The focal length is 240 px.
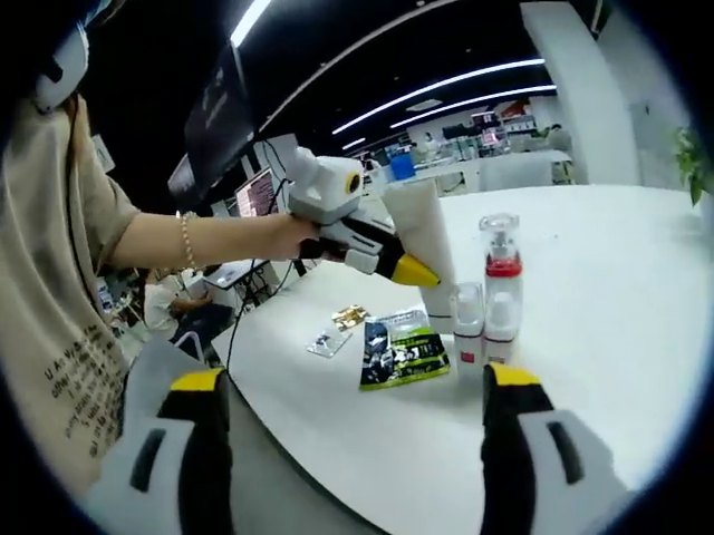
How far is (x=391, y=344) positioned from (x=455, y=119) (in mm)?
6060

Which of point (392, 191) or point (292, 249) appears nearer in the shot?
point (392, 191)

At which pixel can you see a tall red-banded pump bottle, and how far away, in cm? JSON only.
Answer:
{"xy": [503, 272], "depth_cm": 17.7}

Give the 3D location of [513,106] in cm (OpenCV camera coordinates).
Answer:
(390.6, -395.9, 372.6)

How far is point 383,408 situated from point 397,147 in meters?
5.994

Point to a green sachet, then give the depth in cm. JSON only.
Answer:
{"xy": [401, 350], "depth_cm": 30.5}

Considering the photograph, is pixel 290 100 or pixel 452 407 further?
pixel 290 100

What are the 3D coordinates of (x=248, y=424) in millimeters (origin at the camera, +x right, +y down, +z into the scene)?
(-157, 231, 259)

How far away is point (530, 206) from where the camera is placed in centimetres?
59.3

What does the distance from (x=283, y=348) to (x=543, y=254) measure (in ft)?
1.805

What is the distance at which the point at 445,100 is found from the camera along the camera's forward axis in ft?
14.151

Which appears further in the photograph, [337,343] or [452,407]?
[337,343]

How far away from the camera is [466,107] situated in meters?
4.238

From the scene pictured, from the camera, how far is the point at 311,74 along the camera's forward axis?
244.0cm

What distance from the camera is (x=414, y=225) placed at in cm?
22.2

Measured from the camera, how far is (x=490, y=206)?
73.2 cm

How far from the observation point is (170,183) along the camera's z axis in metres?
1.370

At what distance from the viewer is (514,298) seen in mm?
156

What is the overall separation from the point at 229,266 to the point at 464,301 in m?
0.730
